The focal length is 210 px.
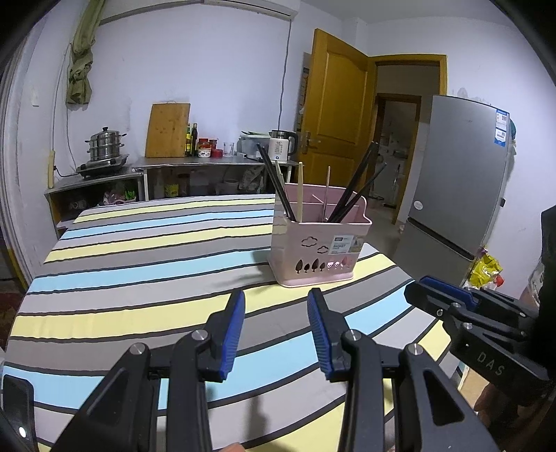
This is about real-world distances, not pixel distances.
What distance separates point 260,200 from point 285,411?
0.621 meters

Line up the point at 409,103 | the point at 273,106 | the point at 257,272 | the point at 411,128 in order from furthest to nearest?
1. the point at 411,128
2. the point at 409,103
3. the point at 273,106
4. the point at 257,272

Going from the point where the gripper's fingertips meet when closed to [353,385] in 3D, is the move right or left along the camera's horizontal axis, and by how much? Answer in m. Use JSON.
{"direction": "right", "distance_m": 0.024}

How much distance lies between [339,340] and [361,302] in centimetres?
26.7

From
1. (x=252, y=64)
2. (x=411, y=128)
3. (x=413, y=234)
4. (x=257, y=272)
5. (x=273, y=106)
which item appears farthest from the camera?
(x=411, y=128)

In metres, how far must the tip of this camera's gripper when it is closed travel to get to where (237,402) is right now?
0.132

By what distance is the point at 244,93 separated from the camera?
1.449 meters

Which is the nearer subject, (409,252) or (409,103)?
(409,252)

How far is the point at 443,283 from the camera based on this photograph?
5.38 inches

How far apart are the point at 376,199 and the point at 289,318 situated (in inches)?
145.34

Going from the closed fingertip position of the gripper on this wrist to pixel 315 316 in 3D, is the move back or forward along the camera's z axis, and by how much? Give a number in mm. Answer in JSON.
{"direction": "back", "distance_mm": 37}

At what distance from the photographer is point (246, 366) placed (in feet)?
0.654

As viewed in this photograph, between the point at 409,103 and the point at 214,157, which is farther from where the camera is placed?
the point at 409,103

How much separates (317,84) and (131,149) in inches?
59.19

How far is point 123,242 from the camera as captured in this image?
37.0 cm

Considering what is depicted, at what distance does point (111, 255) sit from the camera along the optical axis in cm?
32.5

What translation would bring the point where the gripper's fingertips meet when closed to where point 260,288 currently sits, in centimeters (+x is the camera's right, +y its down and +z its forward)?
(-2.1, 4.1, 18.7)

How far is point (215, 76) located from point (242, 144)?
0.632 m

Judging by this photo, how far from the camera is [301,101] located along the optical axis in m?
1.684

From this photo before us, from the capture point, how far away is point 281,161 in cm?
141.7

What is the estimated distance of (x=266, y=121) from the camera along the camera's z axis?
1.649 meters

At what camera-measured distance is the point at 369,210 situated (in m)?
3.152

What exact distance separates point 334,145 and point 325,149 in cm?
11.4

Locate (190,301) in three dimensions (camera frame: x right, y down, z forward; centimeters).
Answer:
(-11.6, 8.7, 27.2)

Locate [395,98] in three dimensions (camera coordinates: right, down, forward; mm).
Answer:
(1790, -2065, 2286)

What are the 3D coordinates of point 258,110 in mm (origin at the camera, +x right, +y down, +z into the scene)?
(-138, -1070, 1574)

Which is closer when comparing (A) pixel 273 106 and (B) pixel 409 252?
(B) pixel 409 252
